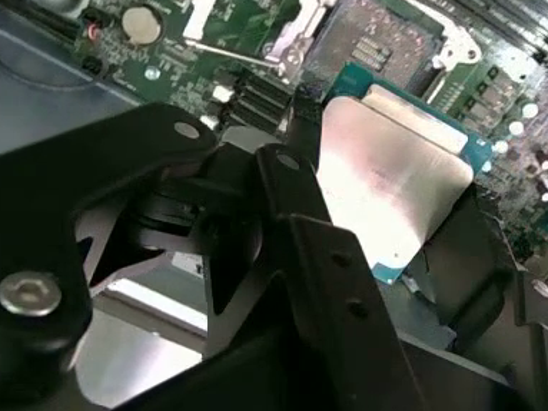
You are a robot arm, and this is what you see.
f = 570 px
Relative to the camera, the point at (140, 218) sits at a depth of 4 in.
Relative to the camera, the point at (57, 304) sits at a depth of 3 in.
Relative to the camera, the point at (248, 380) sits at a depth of 3 in.
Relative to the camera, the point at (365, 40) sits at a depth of 12 in.
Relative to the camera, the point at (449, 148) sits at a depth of 5 in.
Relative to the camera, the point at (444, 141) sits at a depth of 5 in.
